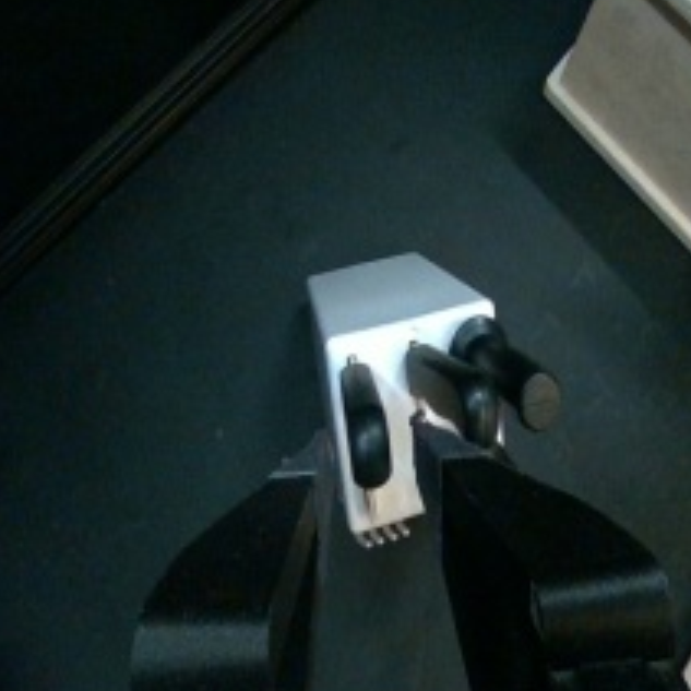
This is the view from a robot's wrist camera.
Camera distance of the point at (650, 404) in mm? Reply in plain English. Seen from the camera, the point at (650, 404) lies at a depth of 312 millimeters.
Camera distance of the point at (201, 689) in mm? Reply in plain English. Seen from the camera, the point at (201, 689) lies at a depth of 69 millimeters.
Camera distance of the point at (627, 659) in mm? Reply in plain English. Seen from the camera, the point at (627, 659) lies at a depth of 70 millimeters.
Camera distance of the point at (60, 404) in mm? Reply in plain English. Seen from the camera, the point at (60, 404) lies at a depth of 328 millimeters.
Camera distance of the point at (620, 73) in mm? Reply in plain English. Seen from the camera, the point at (620, 73) lies at a depth of 314 millimeters.
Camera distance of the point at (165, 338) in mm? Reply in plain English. Seen from the camera, the point at (165, 338) lies at a depth of 335 millimeters.
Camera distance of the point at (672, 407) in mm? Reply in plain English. The estimated depth of the point at (672, 407) from the camera is 311 millimeters.
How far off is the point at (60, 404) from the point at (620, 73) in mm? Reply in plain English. distance from the point at (620, 73) to the point at (60, 404) is roughly 383 millimeters
